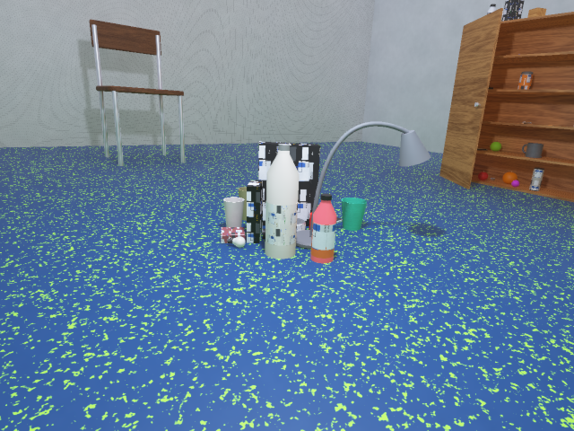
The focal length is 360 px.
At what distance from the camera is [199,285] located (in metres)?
0.851

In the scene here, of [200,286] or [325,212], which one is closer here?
[200,286]

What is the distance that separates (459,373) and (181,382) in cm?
44.7

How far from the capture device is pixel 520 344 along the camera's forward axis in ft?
2.166

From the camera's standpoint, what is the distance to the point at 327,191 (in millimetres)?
1847

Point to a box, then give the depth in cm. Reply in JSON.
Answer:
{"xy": [231, 233], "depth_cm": 112.3}

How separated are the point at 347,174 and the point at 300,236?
1.312 m

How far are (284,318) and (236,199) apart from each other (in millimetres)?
584

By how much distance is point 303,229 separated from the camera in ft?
3.998

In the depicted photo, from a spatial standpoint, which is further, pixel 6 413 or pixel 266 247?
pixel 266 247

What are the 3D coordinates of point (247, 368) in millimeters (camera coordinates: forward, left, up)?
(590, 64, -247)

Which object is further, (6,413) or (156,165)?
(156,165)

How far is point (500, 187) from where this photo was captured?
2.156m

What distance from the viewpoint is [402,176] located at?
2.387 m

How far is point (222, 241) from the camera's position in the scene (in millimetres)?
1106

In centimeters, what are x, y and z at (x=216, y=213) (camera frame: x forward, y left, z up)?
(140.9, 26.9, 0.9)

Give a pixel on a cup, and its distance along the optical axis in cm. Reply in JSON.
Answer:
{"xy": [352, 213], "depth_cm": 124.0}

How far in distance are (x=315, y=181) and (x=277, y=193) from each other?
1.057 ft

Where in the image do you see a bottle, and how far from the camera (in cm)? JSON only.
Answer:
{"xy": [282, 206], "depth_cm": 96.8}

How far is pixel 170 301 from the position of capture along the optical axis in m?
0.784
